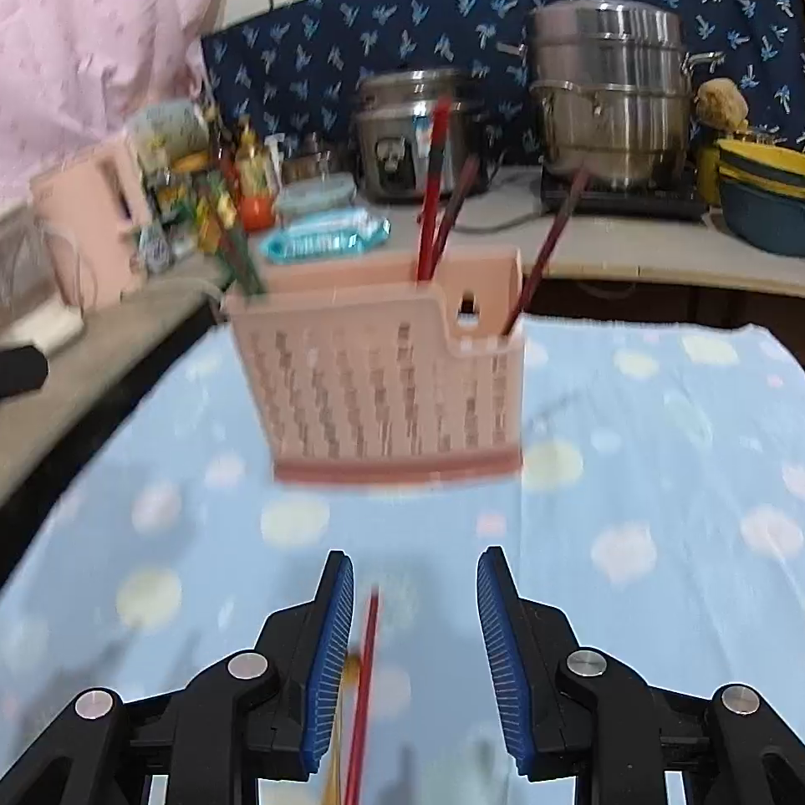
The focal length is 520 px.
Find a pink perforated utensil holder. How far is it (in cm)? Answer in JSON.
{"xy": [380, 377], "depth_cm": 32.3}
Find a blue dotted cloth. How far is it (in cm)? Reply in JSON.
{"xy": [692, 505], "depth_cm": 31.7}
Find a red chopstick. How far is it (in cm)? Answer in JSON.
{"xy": [580, 176], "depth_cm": 29.8}
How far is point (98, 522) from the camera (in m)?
0.367
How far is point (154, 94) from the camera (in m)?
0.931
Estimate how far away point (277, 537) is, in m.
0.341
